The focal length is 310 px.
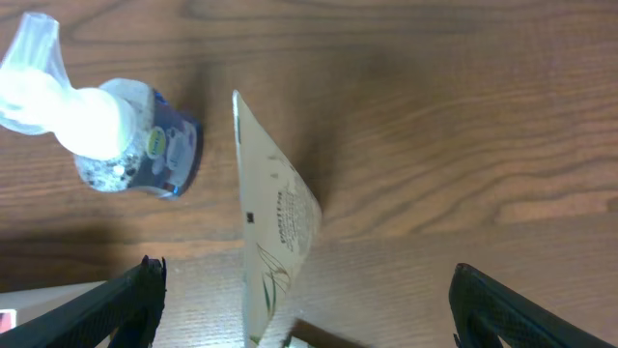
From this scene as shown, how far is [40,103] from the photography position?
0.144m

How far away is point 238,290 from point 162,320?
75 millimetres

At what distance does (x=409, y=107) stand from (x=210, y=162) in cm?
20.2

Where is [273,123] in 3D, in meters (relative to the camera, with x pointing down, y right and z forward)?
(-0.048, -0.032, 0.308)

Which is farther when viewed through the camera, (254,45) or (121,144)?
(254,45)

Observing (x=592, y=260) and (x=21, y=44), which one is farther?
(x=592, y=260)

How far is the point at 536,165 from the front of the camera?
292mm

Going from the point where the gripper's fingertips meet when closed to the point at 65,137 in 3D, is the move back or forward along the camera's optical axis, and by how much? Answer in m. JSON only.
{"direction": "forward", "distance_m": 0.076}

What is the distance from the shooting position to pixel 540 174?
29.1 centimetres

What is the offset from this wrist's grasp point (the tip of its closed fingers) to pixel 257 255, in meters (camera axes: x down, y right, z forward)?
(-0.009, -0.015, 0.002)

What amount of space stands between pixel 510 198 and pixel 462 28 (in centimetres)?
17.5

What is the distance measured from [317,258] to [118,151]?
0.598ft

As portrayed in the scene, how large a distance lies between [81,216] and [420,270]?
0.326 meters

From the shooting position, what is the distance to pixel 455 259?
282 mm

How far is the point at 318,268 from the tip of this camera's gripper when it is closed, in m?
0.198

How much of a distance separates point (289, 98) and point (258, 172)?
220 mm

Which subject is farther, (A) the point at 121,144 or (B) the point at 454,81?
(B) the point at 454,81

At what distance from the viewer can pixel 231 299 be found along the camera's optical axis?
28.5 centimetres

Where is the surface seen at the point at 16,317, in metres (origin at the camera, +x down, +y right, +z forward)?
(0.095, -0.189, 0.204)

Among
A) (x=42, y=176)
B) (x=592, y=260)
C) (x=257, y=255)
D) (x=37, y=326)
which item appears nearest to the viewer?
(x=37, y=326)

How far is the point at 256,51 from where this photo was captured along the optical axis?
1.050 ft

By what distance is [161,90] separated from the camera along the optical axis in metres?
0.318

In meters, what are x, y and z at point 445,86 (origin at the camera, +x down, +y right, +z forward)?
(-0.085, 0.137, 0.307)

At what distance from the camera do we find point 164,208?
0.300 meters

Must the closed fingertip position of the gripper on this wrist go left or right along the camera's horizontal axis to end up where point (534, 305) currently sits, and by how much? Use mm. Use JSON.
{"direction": "right", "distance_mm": 50}

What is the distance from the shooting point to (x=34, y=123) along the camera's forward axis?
147 millimetres

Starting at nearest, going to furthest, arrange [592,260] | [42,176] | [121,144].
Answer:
1. [121,144]
2. [592,260]
3. [42,176]
